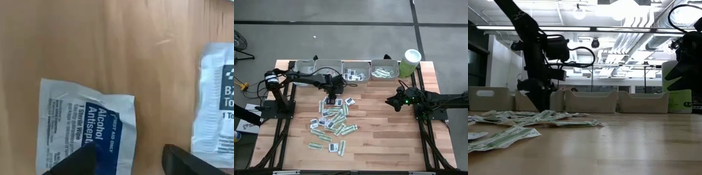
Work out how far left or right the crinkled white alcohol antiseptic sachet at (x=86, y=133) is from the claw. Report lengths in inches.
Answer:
left 0.9
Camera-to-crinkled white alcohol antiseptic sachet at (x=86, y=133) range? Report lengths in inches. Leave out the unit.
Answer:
4.1
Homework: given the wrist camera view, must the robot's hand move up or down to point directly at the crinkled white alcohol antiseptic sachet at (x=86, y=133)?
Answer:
up
